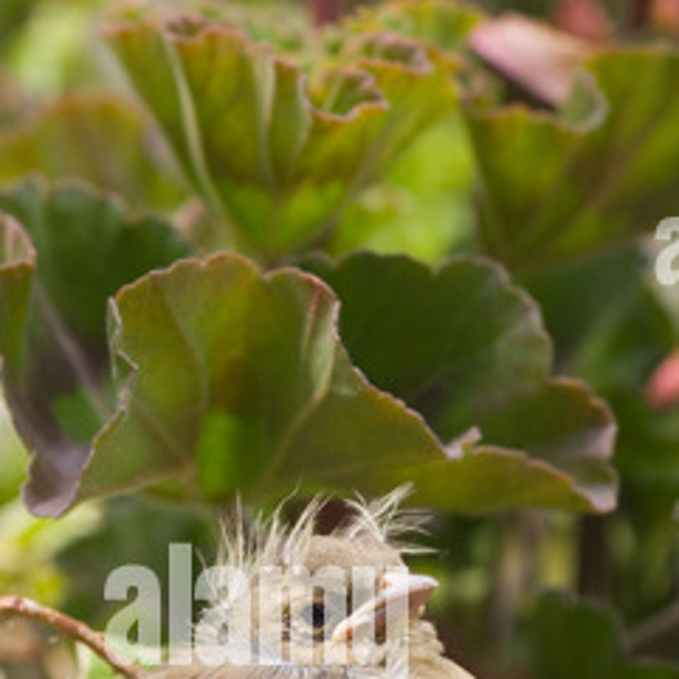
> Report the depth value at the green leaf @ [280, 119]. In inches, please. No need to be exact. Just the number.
13
